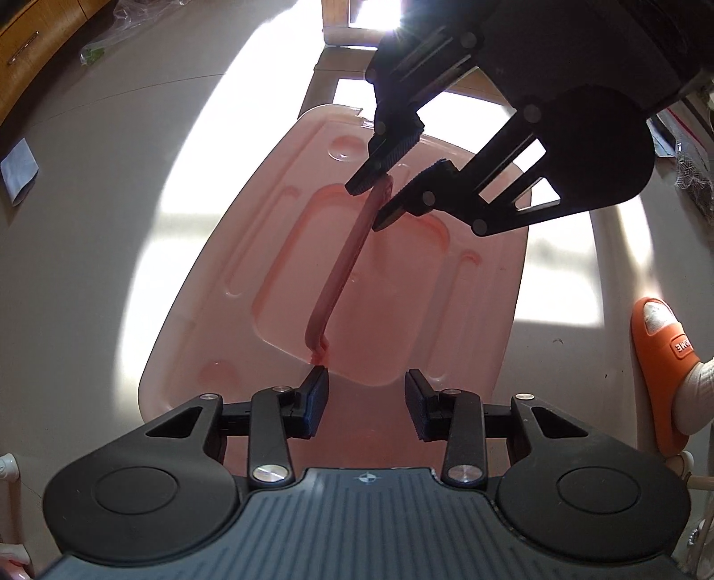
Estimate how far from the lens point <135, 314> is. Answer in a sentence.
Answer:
From the look of it, point <135, 314> is 349 millimetres from the camera.
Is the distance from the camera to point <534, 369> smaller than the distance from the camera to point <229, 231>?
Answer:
No
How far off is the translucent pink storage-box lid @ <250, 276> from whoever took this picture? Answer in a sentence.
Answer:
In camera coordinates, the translucent pink storage-box lid @ <250, 276> has a depth of 178 millimetres.
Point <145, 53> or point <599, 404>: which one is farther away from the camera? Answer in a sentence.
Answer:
Of point <145, 53> and point <599, 404>, the more distant from the viewpoint is point <145, 53>.
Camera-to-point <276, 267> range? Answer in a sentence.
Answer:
Point <276, 267> has a depth from the camera of 182 millimetres.
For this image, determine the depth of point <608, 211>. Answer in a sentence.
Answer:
Measured from the camera, point <608, 211> is 419 millimetres away.
